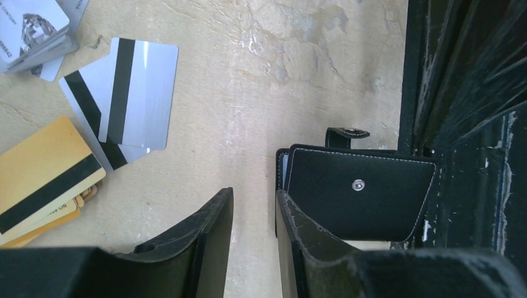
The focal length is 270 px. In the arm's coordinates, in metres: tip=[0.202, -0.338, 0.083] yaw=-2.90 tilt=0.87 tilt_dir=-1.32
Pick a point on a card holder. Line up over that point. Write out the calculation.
Card holder: at (359, 189)
Going straight down, the gripper lands at: (257, 183)
Error right in the image ~ 0.073 m
Error up in the image ~ 0.000 m
Image right, in the arm's axes = (cos(yaw), sin(yaw)) = (cos(-2.90), sin(-2.90)) = (-0.971, -0.239)
Image up, in the arm's axes = (-sin(yaw), cos(yaw)) = (0.239, -0.971)
Move = error right * image right + error up * image up = 0.073 * (-0.971, -0.239) + 0.000 * (0.239, -0.971) = (-0.071, -0.017) m
Target = tip + move = (0.202, -0.338) + (-0.071, -0.017) = (0.131, -0.355) m
Length of the move = sqrt((-0.071)**2 + (-0.017)**2) = 0.073 m
Lined up before the move (within 0.02 m)? 0.073 >= 0.02, so no
